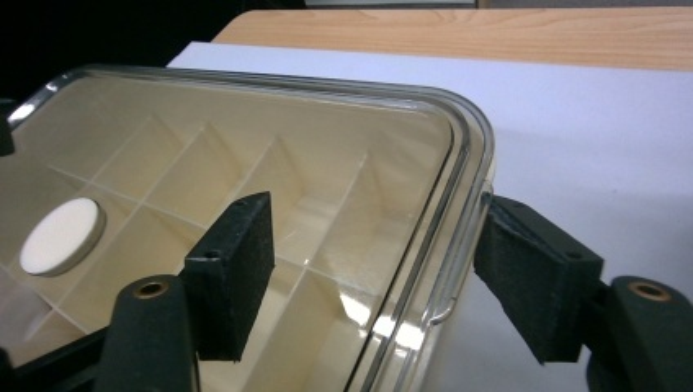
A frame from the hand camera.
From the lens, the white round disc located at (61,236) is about 0.144 meters away.
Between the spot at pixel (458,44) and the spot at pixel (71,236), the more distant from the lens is the spot at pixel (458,44).
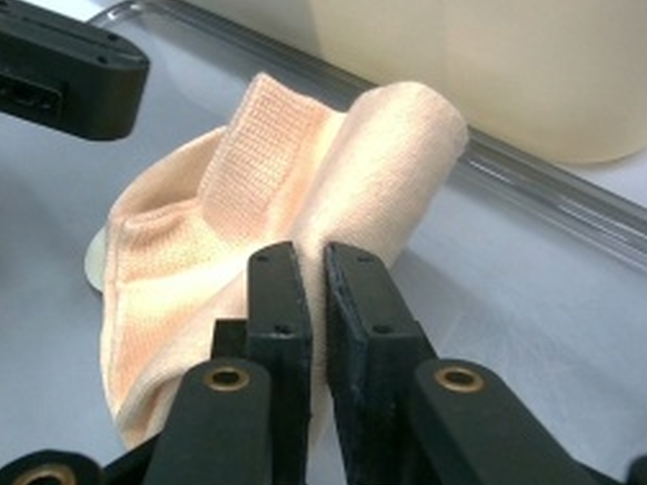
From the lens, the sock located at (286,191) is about 0.137 meters away.
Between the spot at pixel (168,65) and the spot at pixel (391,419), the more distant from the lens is the spot at pixel (168,65).
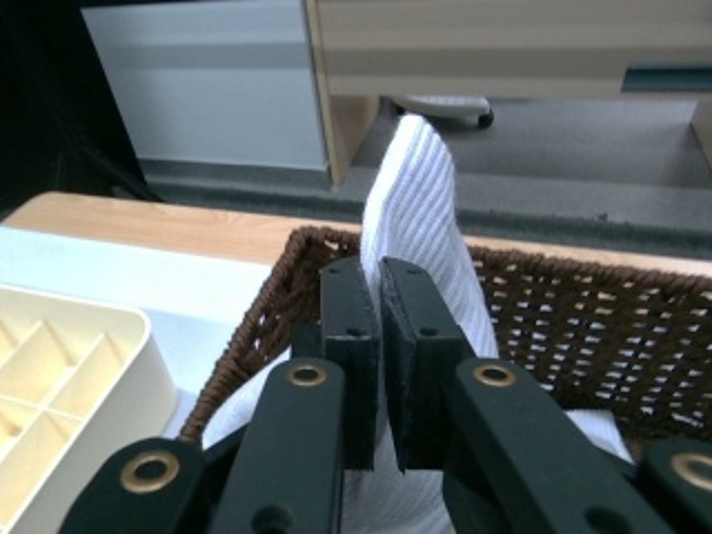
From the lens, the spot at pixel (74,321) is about 0.331 meters away.
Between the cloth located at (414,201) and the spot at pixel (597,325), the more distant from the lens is the spot at pixel (597,325).
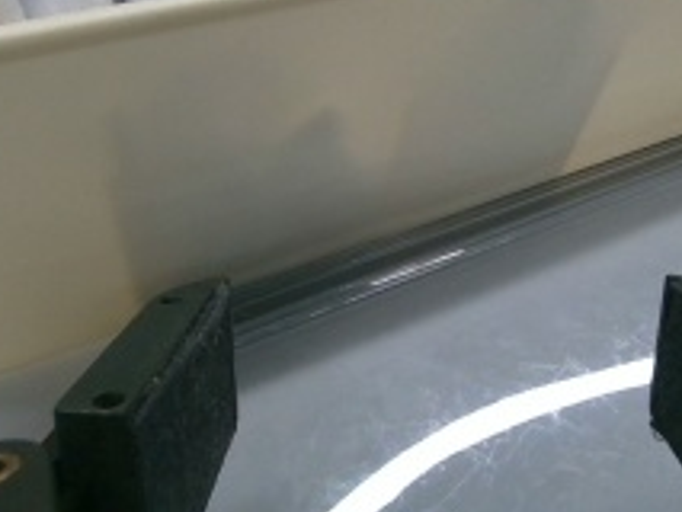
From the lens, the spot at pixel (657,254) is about 0.176 meters away.
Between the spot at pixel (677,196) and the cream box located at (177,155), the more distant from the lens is the spot at pixel (677,196).
